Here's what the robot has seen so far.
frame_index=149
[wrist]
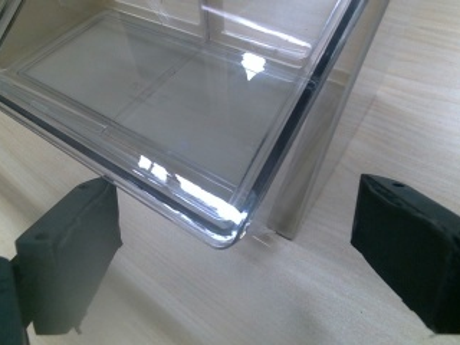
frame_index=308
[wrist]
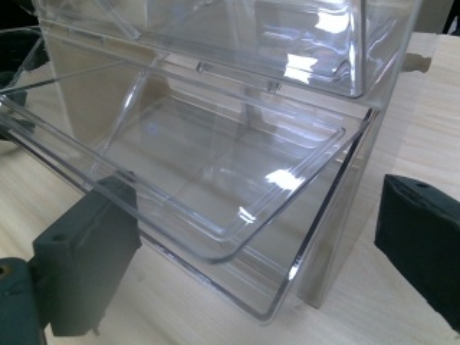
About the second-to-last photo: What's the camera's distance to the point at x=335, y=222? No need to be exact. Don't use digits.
Seventeen centimetres
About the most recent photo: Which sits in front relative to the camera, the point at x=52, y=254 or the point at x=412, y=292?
The point at x=52, y=254
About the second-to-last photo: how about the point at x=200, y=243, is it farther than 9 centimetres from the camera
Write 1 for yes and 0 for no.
1
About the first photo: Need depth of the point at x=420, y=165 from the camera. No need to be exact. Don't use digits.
Nineteen centimetres
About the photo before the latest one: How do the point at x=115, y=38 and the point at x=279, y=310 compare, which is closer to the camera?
The point at x=279, y=310
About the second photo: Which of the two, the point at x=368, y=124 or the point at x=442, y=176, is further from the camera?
The point at x=442, y=176
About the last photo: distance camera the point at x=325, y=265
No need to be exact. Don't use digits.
Seventeen centimetres
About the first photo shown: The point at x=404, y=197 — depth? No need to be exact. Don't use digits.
Eight centimetres
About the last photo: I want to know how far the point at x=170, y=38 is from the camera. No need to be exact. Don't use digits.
Eighteen centimetres
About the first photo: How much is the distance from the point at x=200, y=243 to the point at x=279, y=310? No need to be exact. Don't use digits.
Five centimetres
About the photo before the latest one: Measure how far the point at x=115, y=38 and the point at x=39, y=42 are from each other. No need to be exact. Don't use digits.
Seven centimetres
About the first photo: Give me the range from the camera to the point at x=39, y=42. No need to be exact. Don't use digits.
Twenty-seven centimetres
